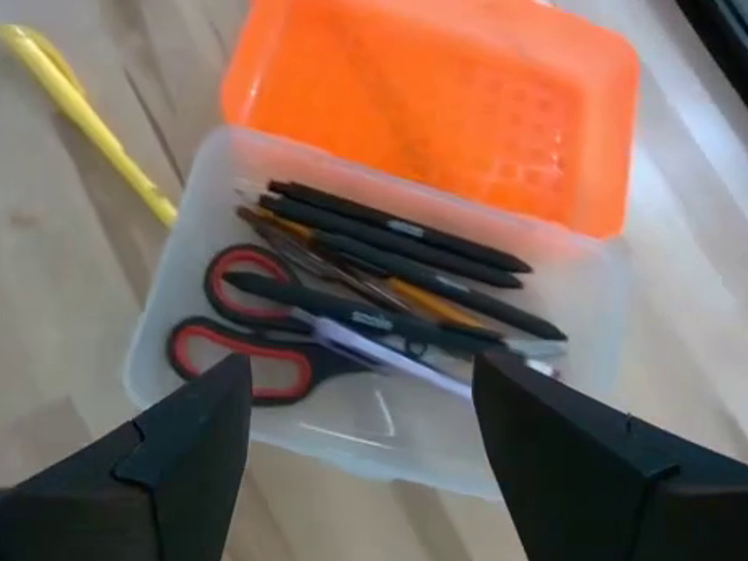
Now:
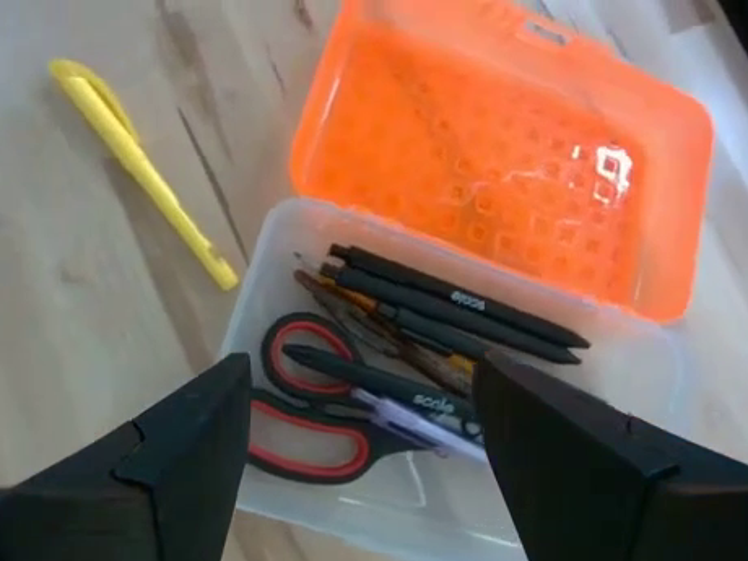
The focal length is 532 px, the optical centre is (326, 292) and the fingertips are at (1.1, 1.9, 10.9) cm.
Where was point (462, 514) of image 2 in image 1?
[411, 434]
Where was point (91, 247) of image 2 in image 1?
[39, 193]
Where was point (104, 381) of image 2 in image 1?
[51, 317]
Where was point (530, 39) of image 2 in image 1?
out of view
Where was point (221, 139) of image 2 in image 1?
[164, 91]
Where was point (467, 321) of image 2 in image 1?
[405, 247]
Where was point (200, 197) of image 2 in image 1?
[144, 144]
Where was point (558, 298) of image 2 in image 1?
[492, 218]
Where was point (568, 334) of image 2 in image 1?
[509, 259]
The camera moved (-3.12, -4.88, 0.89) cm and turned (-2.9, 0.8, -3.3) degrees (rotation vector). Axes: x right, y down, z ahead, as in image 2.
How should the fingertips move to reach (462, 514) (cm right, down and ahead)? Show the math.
Same point in image 1: (411, 434)
Lens distortion: small
With the camera's turn undone = (411, 434) rotated by (2.9, -0.8, 3.3) degrees = (395, 410)
Disparity in y = 410 - 514 = -104 px
Pixels from centre = 410 - 292 = 118 px
Depth = (focal length * move down - pixels from centre * move ahead) / disparity = (532 * (-4.88) - 118 * 0.89) / (-104) = (-2596.16 - 105.02) / (-104) = -2701.18 / (-104) = 26.0 cm
Right of the camera = (x - centre x) * depth / focal length = (462 - 326) * 26.0 / 532 = 6.6 cm
Down from the camera = (y - centre y) * depth / focal length = (514 - 292) * 26.0 / 532 = 10.8 cm
Offset = (right, down, depth) - fingertips = (6.6, 10.8, 26.0) - (1.1, 1.9, 10.9) = (5.5, 8.9, 15.1) cm
Between the fingers? no
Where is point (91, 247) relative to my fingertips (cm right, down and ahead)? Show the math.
Same point in image 1: (39, 193)
Lens distortion: small
With the camera's turn undone = (39, 193) rotated by (2.9, -0.8, 3.3) degrees = (33, 147)
Disparity in y = 147 - 247 = -100 px
Pixels from centre = 147 - 292 = -145 px
Depth = (focal length * move down - pixels from centre * move ahead) / disparity = (532 * (-4.88) - (-145) * 0.89) / (-100) = (-2596.16 - (-129.05)) / (-100) = -2467.11 / (-100) = 24.7 cm
Right of the camera = (x - centre x) * depth / focal length = (91 - 326) * 24.7 / 532 = -10.9 cm
Down from the camera = (y - centre y) * depth / focal length = (247 - 292) * 24.7 / 532 = -2.1 cm
Offset = (right, down, depth) - fingertips = (-10.9, -2.1, 24.7) - (1.1, 1.9, 10.9) = (-12.0, -4.0, 13.8) cm
Between the fingers? no
